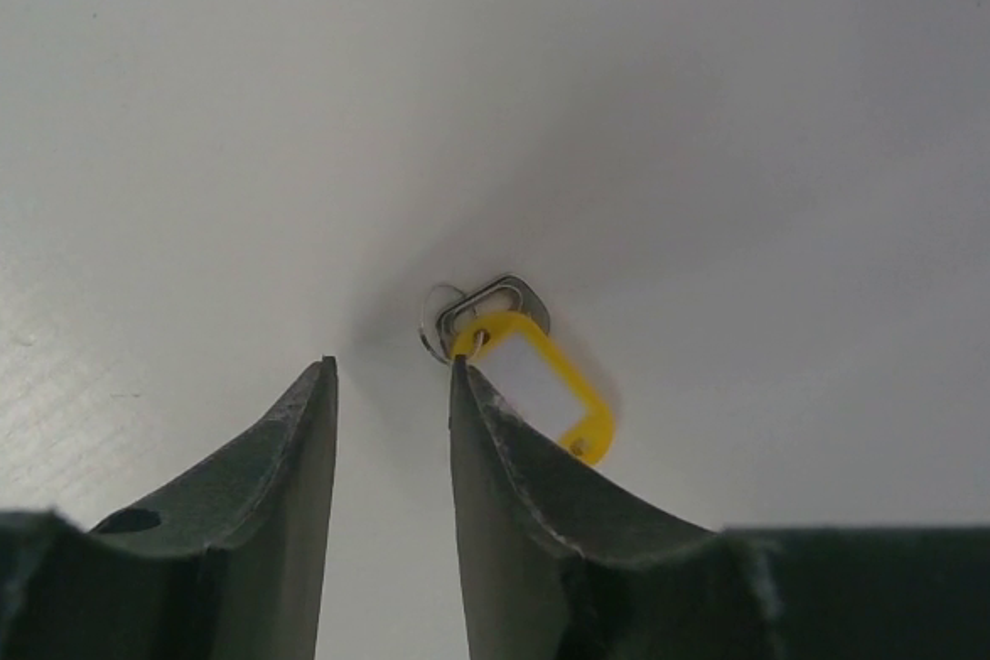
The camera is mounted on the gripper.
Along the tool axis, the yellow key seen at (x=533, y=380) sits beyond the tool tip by 1 cm.
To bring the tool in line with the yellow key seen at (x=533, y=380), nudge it right.
